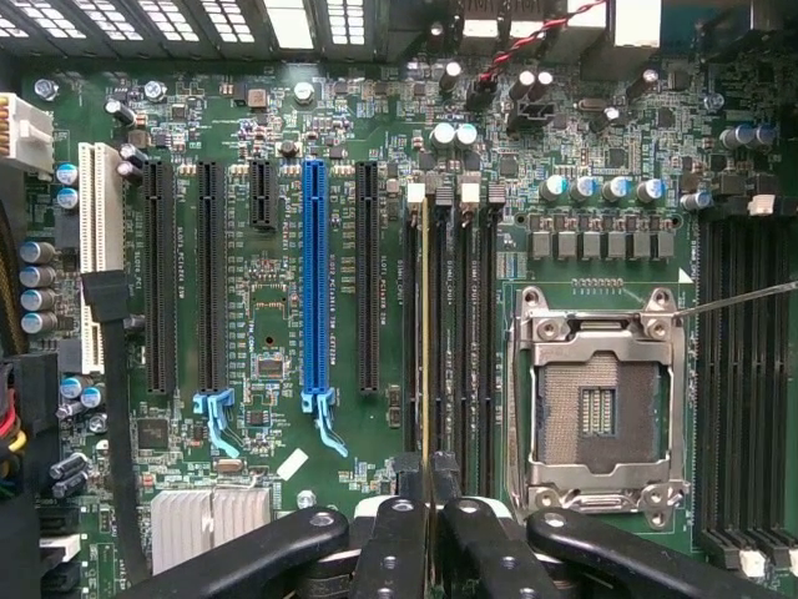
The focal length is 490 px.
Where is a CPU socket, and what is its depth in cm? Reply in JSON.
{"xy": [605, 421], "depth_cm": 20.6}
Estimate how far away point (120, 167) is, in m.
0.184
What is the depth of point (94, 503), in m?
0.199
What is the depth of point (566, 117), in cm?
20.4
